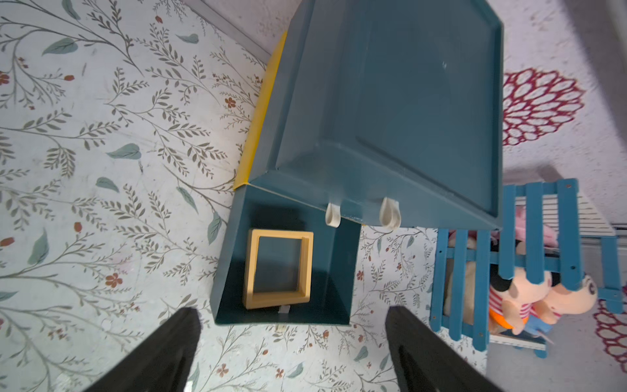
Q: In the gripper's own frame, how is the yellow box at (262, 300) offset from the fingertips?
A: Left 4.7 centimetres, down 15.5 centimetres and forward 13.4 centimetres
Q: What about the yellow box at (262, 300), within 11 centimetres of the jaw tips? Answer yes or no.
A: No
